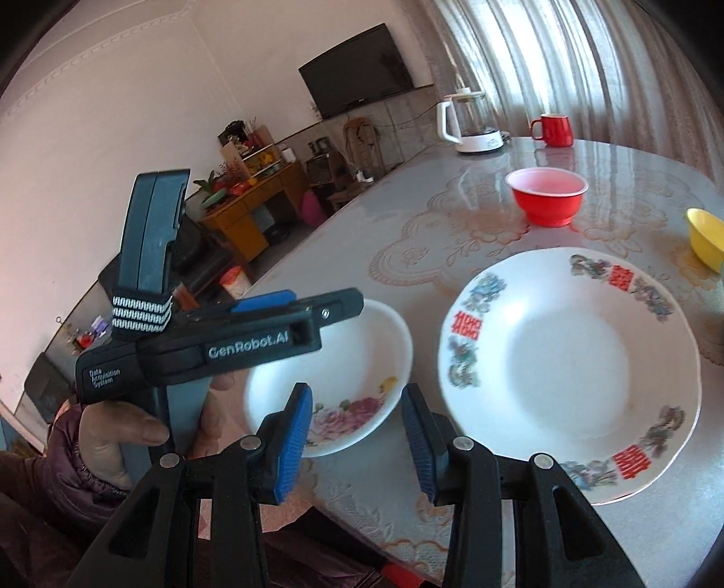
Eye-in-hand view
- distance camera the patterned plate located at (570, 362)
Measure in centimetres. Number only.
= 15.3
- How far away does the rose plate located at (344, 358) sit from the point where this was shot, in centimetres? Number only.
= 24.2
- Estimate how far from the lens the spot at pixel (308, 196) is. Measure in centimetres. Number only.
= 268.6
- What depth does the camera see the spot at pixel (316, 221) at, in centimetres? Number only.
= 266.8
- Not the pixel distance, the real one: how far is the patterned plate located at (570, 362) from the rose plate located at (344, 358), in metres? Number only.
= 0.186
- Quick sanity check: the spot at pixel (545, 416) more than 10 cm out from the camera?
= yep
